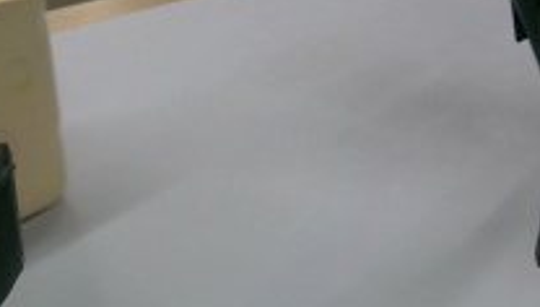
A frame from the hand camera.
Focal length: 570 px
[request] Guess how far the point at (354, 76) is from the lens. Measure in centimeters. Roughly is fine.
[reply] 42 cm
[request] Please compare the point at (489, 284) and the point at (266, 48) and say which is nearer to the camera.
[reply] the point at (489, 284)
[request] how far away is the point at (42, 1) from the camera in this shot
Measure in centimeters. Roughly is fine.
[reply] 22 cm
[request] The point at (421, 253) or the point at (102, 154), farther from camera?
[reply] the point at (102, 154)
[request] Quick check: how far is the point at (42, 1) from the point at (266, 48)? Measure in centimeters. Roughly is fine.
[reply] 25 cm
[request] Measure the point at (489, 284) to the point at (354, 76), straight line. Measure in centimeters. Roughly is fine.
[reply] 20 cm
